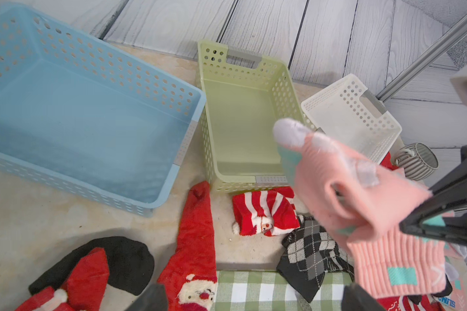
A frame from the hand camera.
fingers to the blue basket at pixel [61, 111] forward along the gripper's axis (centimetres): 28.4
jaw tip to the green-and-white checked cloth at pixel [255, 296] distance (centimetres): 27.9
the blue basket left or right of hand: left
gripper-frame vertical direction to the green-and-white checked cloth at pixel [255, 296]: down
